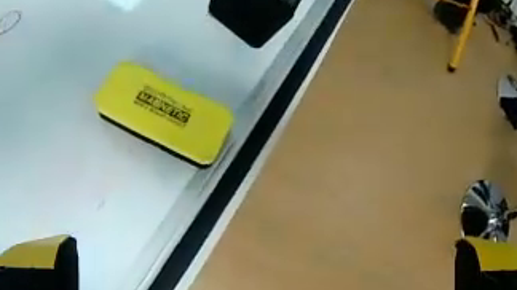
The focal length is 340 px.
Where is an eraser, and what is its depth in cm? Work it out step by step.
Pixel: (163, 112)
Edges: (148, 143), (178, 84)
Span in pixels = sqrt((178 - 148)^2 + (143 - 84)^2) = 66 px
Real span: about 5.3 cm
Distance from the camera = focal length * real span / span in pixels = 340 * 5.3 / 66 = 27.3 cm
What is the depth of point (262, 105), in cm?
30.9
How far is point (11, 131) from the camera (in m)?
0.23
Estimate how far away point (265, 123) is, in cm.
31.0
